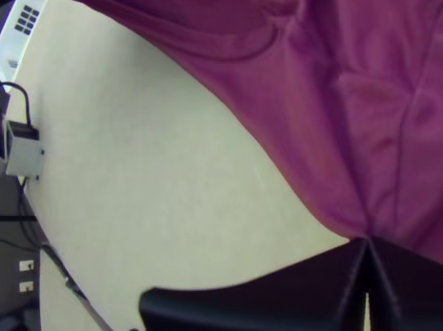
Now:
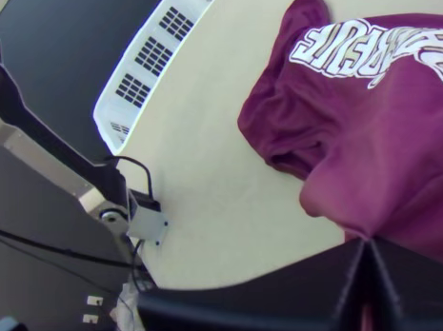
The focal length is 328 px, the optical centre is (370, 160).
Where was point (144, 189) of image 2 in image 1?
[22, 118]
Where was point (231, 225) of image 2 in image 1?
[95, 137]
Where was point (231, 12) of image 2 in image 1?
out of view
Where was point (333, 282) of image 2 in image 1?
on the gripper
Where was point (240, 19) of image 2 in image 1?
out of view
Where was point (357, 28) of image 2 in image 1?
out of view
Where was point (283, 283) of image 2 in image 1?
on the gripper
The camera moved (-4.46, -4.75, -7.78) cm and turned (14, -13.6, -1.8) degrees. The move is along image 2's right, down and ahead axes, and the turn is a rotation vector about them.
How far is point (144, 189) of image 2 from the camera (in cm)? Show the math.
Match in image 1: (22, 118)
Lens distortion: too large to triangulate
Estimated depth ≈ 51.2 cm
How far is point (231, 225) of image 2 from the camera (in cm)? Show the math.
Match in image 1: (95, 137)
Lens distortion: too large to triangulate
Estimated depth ≈ 39.5 cm
